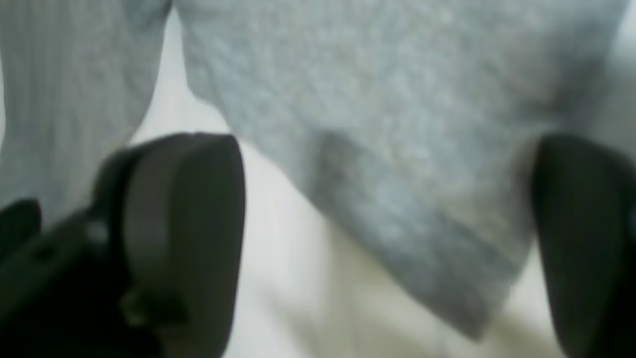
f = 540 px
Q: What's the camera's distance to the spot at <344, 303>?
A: 7.0in
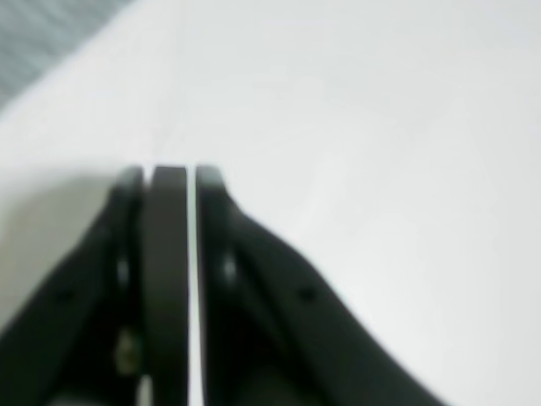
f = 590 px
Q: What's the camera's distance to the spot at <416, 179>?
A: 5.8in
